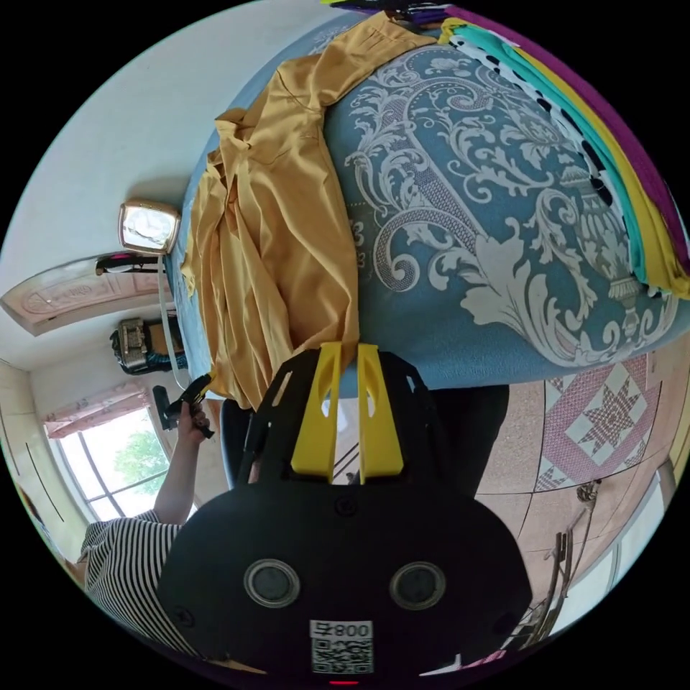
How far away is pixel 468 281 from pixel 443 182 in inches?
3.57

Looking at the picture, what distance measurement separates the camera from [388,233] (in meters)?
0.166

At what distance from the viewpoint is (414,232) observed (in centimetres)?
15.1

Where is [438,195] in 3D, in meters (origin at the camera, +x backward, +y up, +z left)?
(-0.130, 0.129, -0.077)

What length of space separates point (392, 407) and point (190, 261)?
0.907 meters

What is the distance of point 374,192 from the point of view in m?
0.165

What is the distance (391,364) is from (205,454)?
151.08 inches

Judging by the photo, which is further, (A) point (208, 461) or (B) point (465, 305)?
(A) point (208, 461)

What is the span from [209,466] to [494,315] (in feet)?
13.053

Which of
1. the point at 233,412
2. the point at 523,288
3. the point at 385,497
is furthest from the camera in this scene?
the point at 233,412

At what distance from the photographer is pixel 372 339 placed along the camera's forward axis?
196 mm

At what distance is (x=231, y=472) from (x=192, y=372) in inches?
29.63

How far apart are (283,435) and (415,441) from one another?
48 millimetres

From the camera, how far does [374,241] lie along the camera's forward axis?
17.7cm

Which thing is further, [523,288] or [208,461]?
[208,461]

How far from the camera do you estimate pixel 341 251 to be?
176 millimetres

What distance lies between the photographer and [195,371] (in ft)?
2.912

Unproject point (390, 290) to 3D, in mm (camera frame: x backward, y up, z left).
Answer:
(-175, 53, -40)

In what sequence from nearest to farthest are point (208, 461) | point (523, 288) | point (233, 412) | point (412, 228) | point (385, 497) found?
point (385, 497) < point (523, 288) < point (412, 228) < point (233, 412) < point (208, 461)

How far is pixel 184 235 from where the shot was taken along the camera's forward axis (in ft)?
2.320

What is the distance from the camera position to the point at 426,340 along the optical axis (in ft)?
0.531

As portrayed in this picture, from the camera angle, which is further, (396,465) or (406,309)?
(406,309)

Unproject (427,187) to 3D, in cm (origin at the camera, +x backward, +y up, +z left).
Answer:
(-13.3, 14.0, -7.0)
